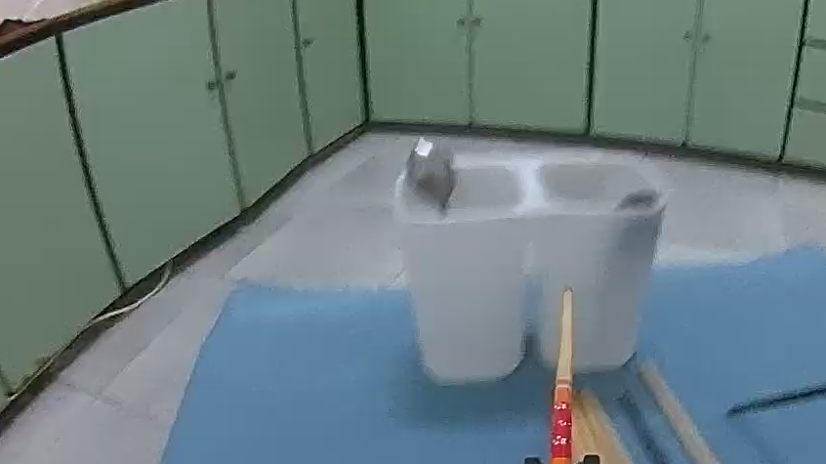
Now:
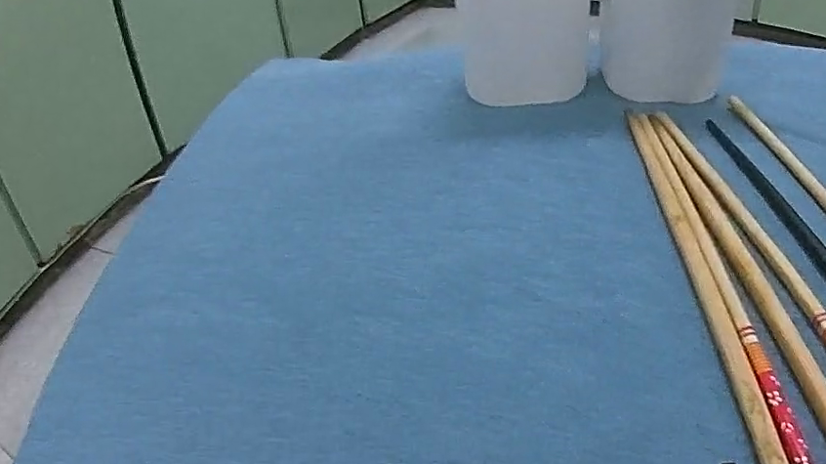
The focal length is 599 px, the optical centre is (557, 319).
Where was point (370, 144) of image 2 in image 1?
[349, 421]
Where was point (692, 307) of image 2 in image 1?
out of view
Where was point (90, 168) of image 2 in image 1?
[53, 301]
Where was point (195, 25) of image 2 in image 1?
[151, 160]
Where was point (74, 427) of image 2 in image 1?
out of view
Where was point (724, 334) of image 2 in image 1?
out of view
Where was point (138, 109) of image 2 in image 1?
[97, 244]
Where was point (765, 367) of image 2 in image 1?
out of view
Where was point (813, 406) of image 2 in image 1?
out of view
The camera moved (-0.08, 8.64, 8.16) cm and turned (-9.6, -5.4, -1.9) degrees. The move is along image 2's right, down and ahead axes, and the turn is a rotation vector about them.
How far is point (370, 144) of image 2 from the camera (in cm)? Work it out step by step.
Match in image 1: (349, 421)
Lens distortion: too large to triangulate
Depth by eye ≈ 27.8 cm
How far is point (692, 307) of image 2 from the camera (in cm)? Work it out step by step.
Match in image 1: out of view, so can't triangulate
Depth by eye ≈ 19.5 cm
